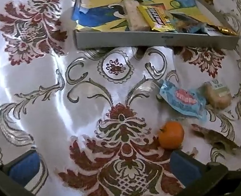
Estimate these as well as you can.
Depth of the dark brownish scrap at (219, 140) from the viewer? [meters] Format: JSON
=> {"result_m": 0.257}
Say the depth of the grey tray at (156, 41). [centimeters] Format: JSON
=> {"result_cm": 37.3}
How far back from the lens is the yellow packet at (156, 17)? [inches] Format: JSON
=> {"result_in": 15.1}
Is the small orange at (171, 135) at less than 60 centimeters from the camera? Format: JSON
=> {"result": true}
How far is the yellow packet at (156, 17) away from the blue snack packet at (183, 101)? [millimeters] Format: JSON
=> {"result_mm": 180}
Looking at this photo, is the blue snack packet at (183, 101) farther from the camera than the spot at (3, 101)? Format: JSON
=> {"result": true}
